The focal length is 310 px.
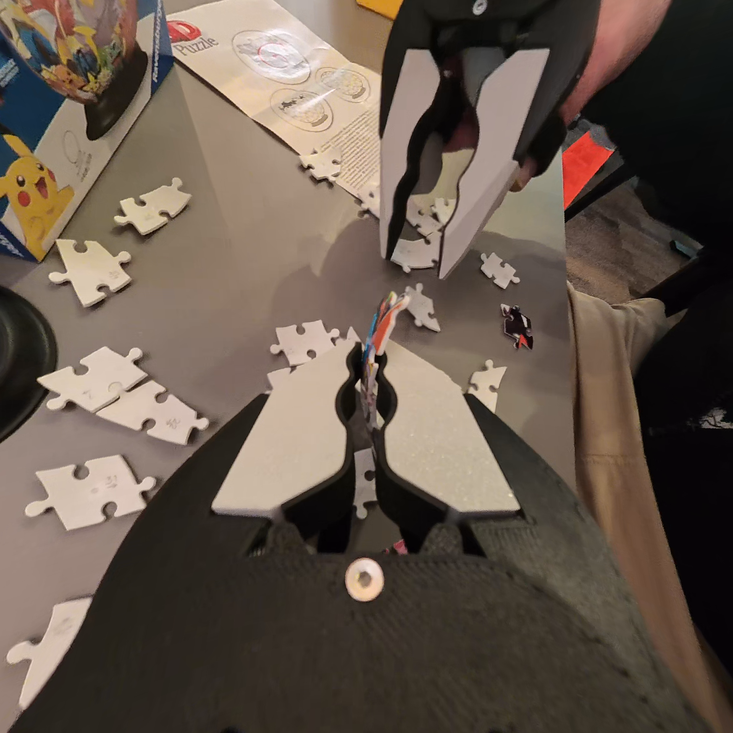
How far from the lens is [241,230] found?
0.199m

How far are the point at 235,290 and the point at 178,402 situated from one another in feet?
0.236

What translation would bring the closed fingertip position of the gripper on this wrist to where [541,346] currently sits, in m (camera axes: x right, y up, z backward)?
(0.143, 0.006, -0.109)

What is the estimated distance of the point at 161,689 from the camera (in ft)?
0.128

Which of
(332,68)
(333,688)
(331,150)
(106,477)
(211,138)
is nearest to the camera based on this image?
(333,688)

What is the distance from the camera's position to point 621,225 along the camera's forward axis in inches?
75.24

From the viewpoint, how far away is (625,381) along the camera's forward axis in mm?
277

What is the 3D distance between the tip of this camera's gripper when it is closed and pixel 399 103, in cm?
13.6

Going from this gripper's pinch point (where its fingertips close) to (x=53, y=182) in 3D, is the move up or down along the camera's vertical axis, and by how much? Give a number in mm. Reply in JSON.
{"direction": "up", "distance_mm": 79}

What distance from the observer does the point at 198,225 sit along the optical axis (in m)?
0.190

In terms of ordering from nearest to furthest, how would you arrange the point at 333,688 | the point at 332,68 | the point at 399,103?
the point at 333,688 → the point at 399,103 → the point at 332,68

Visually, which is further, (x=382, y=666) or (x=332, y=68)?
(x=332, y=68)

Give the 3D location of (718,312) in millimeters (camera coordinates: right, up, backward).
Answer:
(286, 44, -250)

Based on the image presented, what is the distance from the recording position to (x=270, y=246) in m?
0.202

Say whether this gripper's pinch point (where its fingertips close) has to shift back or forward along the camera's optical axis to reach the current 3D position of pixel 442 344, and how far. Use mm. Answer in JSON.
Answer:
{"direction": "forward", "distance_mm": 76}

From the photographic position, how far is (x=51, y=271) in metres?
0.155

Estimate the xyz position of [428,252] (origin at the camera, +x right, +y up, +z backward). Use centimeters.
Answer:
(4.9, 9.1, -24.4)

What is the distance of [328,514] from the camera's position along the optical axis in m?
0.071

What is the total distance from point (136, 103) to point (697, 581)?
484mm

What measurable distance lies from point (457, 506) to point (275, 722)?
4.2 centimetres

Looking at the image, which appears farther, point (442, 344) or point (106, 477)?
point (442, 344)

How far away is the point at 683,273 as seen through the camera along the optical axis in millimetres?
383

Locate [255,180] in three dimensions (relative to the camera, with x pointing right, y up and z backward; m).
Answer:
(-0.078, 0.131, -0.216)

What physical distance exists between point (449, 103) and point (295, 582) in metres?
0.221

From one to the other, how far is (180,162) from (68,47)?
0.208 feet

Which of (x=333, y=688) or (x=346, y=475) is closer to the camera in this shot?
(x=333, y=688)

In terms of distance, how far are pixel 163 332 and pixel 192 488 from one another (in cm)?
12.6
